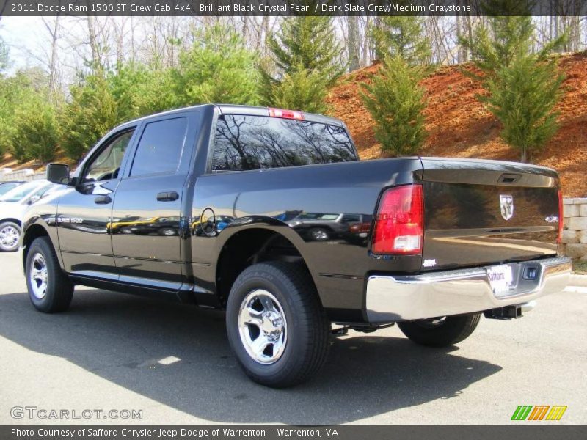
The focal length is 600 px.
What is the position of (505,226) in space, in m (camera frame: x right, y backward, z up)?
(1.38, -3.88, -0.04)

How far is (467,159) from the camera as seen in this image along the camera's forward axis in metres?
3.83

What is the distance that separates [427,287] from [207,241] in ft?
5.76

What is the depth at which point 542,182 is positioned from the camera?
165 inches

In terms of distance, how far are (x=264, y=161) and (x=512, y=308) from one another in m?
2.23

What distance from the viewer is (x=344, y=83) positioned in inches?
850

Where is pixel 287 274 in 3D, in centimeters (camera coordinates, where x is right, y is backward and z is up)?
(-4, -386, -35)

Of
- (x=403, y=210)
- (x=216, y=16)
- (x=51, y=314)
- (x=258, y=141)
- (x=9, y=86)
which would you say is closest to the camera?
(x=403, y=210)

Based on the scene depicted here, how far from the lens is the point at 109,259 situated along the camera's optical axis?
536 centimetres

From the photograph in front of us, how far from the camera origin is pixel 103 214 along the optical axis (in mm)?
5355

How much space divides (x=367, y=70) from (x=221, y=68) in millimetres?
7024

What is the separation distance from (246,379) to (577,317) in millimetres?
3800

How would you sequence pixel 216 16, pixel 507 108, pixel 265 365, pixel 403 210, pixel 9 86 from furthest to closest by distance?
pixel 9 86 → pixel 216 16 → pixel 507 108 → pixel 265 365 → pixel 403 210

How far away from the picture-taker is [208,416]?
361cm

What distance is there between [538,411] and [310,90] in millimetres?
14774

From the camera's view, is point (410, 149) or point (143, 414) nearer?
point (143, 414)

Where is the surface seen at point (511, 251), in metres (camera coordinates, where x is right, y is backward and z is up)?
(1.45, -3.96, -0.21)

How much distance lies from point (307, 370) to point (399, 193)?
130 cm

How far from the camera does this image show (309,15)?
1873cm

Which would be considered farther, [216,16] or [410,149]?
[216,16]

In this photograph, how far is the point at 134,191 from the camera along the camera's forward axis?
509 centimetres

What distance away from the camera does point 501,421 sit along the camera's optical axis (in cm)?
354
